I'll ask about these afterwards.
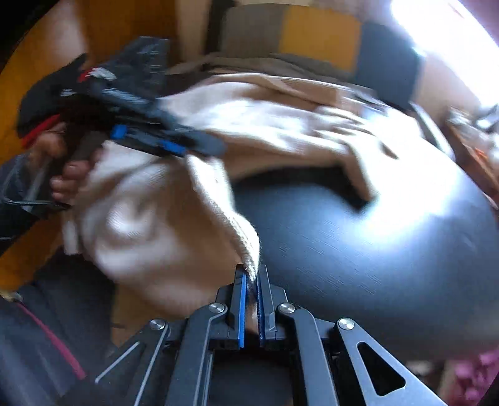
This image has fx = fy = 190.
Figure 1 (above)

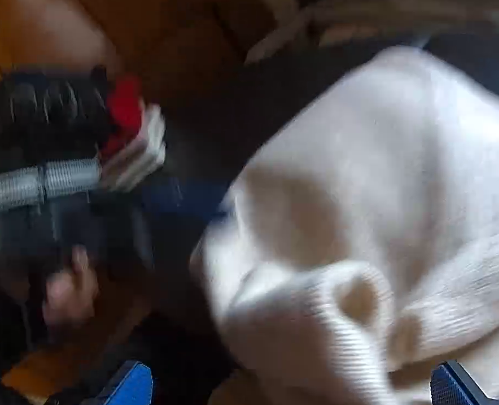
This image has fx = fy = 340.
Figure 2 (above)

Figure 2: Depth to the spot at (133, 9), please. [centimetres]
Estimated at 108.4 centimetres.
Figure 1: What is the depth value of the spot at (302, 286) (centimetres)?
Roughly 16.9 centimetres.
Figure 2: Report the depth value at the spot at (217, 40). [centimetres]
134.6 centimetres.
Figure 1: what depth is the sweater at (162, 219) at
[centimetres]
The sweater at (162, 219) sits about 16.7 centimetres away.
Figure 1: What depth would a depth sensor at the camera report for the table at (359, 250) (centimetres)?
18.8 centimetres.
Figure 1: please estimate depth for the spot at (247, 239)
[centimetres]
Looks like 12.0 centimetres.
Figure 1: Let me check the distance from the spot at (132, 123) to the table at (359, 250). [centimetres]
Roughly 26.4 centimetres in a straight line.
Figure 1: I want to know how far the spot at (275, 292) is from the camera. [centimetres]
That's 9.0 centimetres.
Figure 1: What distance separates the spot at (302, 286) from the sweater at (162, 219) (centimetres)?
Estimated: 14.6 centimetres.
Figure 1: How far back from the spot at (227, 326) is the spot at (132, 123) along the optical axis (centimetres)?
Looks like 6.7 centimetres.
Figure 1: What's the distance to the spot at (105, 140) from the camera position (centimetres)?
Approximately 12.0 centimetres.
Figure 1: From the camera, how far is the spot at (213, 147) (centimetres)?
I'd say 17.9 centimetres.
